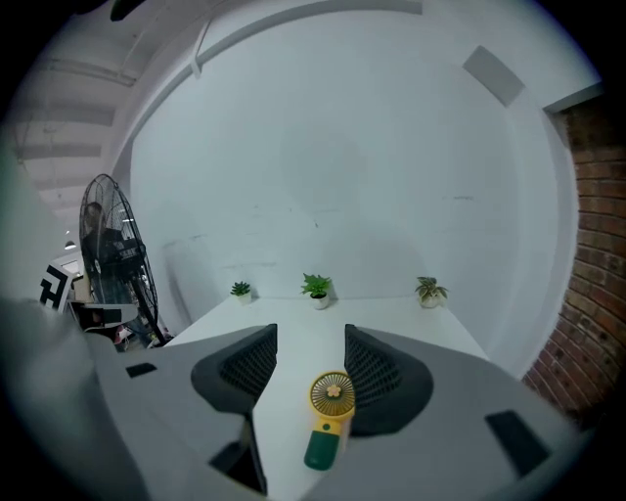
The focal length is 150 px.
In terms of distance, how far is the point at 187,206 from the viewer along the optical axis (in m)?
0.539

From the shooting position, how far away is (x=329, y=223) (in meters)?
0.422

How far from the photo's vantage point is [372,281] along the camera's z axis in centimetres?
42.9

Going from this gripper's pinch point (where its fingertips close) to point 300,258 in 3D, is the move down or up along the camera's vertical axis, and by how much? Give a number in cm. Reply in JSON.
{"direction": "up", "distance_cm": 3.6}

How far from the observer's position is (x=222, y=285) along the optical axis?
0.580 meters

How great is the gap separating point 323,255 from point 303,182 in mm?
228

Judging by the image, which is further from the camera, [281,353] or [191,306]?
[191,306]

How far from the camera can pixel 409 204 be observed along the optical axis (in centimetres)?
35.7

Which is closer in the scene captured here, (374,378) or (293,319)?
(374,378)

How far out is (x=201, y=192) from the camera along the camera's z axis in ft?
1.647

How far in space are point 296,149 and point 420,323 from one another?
1.926ft

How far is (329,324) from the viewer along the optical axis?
1.212 feet

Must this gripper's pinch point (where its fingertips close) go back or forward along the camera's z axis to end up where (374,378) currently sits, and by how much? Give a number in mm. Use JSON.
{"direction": "back", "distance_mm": 42}

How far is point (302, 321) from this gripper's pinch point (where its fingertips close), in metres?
0.318

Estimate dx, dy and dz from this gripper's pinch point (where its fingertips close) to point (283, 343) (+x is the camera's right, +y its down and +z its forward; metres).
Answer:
(-0.065, 0.164, 0.213)

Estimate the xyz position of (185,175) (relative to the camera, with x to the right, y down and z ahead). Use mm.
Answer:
(-587, -358, 507)

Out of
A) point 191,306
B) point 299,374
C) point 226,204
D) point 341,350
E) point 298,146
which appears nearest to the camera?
point 299,374

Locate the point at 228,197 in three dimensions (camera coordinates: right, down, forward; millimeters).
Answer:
(-310, -206, 478)

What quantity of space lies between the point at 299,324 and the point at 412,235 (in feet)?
1.320

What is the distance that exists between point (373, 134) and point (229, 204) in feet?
1.712

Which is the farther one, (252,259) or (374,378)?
(252,259)

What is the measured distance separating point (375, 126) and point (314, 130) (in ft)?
0.578

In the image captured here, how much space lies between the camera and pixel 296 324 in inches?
15.15

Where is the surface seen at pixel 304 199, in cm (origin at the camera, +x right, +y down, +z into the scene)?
(-2.5, -16.1, 42.2)

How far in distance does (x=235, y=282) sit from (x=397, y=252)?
1.957 ft

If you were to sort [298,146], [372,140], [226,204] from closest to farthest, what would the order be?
[372,140]
[298,146]
[226,204]

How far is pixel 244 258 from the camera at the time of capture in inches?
20.48
